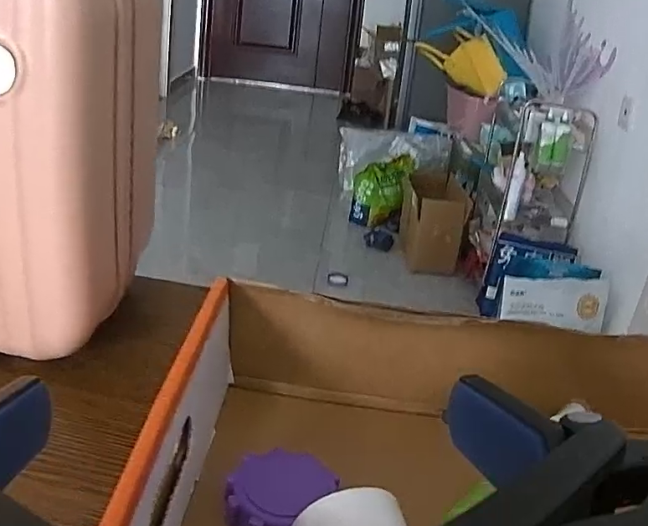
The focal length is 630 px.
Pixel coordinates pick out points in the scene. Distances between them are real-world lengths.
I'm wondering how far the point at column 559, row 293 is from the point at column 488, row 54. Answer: 116.3 centimeters
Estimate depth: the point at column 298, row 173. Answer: 296.9 centimeters
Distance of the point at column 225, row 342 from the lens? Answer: 32.6 centimeters
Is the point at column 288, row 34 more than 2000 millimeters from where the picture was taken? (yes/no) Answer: yes
